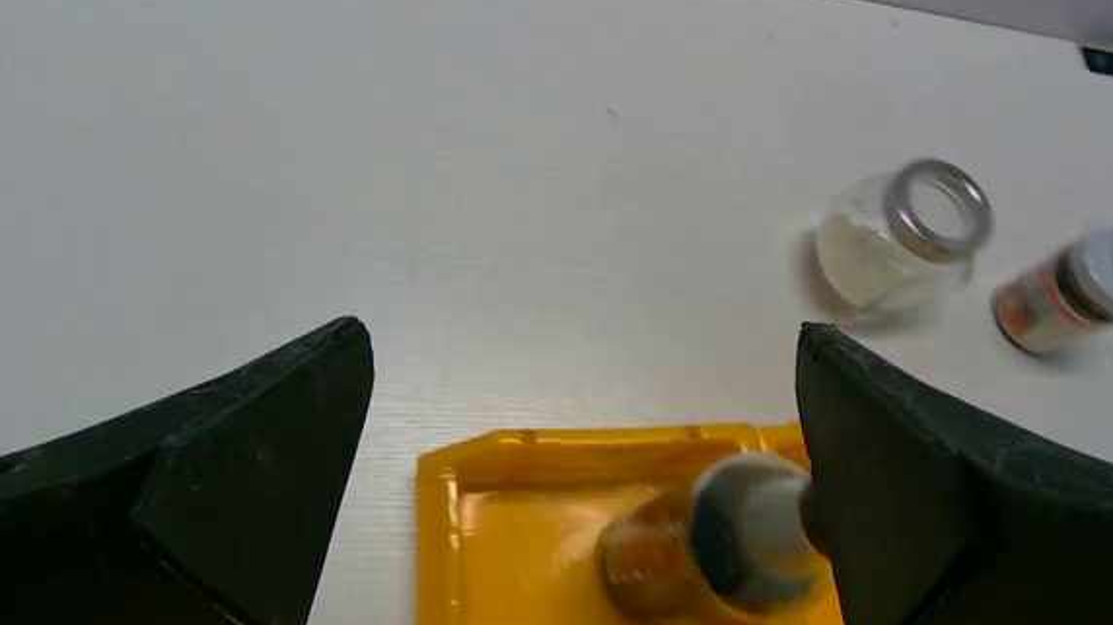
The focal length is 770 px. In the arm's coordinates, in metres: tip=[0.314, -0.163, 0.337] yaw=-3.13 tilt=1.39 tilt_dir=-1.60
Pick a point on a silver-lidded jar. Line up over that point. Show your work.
Silver-lidded jar: at (901, 232)
Spot straight below the gripper: (457, 539)
Error right in the image ≈ 0.249 m
Error up in the image ≈ 0.181 m
Image right, in the arm's axes = (cos(yaw), sin(yaw)) = (cos(-3.13), sin(-3.13)) = (-1.000, -0.012)
Image up, in the arm's axes = (-sin(yaw), cos(yaw)) = (0.012, -1.000)
Move = error right × image right + error up × image up = 0.249 × (-1.000, -0.012) + 0.181 × (0.012, -1.000) = (-0.247, -0.184) m
New position = tip + move = (0.314, -0.163) + (-0.247, -0.184) = (0.067, -0.347) m
Distance to move = √((-0.247)² + (-0.184)²) = 0.308 m
Lined up to begin with (within 0.02 m)? 0.308 ≥ 0.02, so no
